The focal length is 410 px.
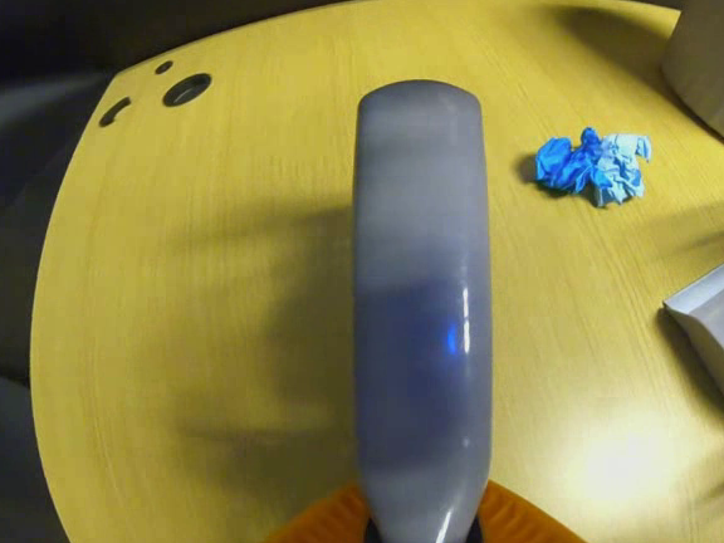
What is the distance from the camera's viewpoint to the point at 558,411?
176mm

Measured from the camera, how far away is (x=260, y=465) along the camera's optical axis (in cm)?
18.7

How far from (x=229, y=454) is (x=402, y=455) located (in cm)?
15.3

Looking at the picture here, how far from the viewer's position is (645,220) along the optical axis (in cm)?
21.3

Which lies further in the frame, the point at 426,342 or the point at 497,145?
the point at 497,145

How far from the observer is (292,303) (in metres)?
0.22

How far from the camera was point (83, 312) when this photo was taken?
0.25 metres

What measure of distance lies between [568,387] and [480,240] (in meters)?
0.14

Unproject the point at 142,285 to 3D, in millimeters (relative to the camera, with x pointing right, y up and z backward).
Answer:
(-152, -9, -248)

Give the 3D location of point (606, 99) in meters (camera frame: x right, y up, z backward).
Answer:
(0.196, 0.169, -0.262)

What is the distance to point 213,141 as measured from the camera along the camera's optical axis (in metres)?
0.29

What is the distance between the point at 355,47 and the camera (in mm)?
324

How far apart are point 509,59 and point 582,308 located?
0.848ft

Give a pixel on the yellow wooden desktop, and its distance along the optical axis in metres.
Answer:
(214, 336), 0.223 metres

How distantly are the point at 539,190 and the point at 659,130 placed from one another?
14.7 centimetres

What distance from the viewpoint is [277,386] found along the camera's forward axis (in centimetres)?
20.5

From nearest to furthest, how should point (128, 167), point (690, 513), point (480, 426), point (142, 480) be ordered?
point (480, 426), point (690, 513), point (142, 480), point (128, 167)

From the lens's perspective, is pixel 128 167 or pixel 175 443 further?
pixel 128 167
